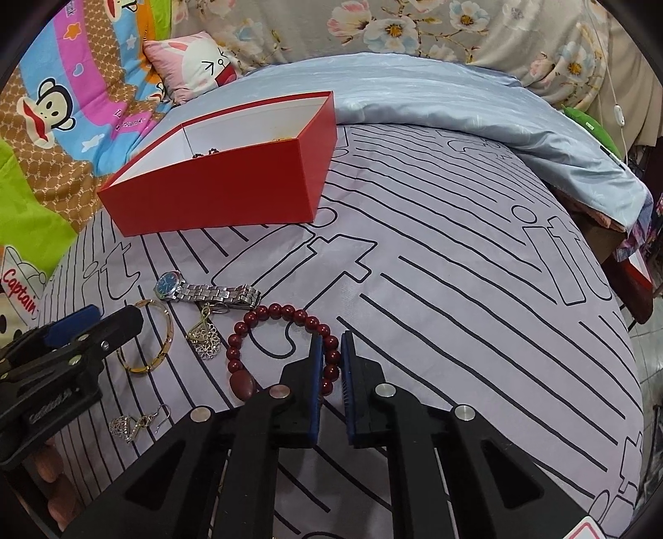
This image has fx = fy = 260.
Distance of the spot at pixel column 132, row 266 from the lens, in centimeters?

18.4 centimeters.

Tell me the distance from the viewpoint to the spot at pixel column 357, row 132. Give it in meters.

0.295 meters.

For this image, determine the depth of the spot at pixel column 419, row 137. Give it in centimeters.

27.8 centimeters.

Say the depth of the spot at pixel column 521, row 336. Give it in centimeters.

11.2 centimeters.

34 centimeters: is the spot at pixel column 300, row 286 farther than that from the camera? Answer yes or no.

No.

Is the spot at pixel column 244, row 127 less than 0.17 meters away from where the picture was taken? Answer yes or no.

No.

